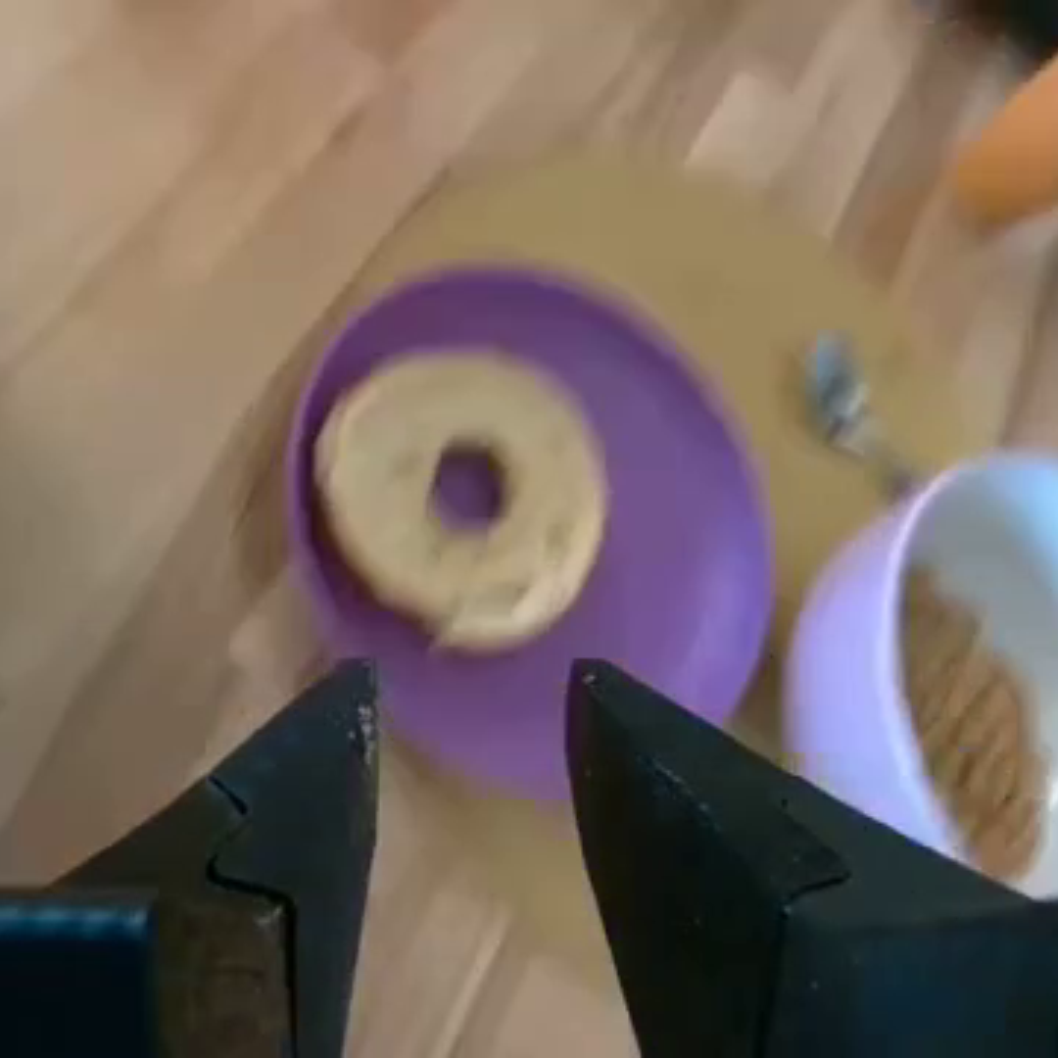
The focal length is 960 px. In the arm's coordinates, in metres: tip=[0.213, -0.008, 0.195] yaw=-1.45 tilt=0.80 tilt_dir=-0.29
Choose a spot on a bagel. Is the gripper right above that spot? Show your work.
Bagel: at (489, 577)
Going straight down, the gripper lands at: (178, 830)
Gap right in the picture: about 0.093 m
Gap up in the picture: about 0.082 m
Picture right, in the arm's axes = (cos(yaw), sin(yaw)) = (cos(-1.45), sin(-1.45)) = (0.121, -0.993)
Picture up, in the arm's axes = (-sin(yaw), cos(yaw)) = (0.993, 0.121)
Move = gap right * picture right + gap up * picture up = 0.093 * (0.121, -0.993) + 0.082 * (0.993, 0.121) = (0.093, -0.082) m
New position = tip + move = (0.213, -0.008) + (0.093, -0.082) = (0.306, -0.090) m
Distance to move = sqrt(0.093^2 + (-0.082)^2) = 0.124 m
Lined up (within 0.02 m)? 0.124 >= 0.02, so no
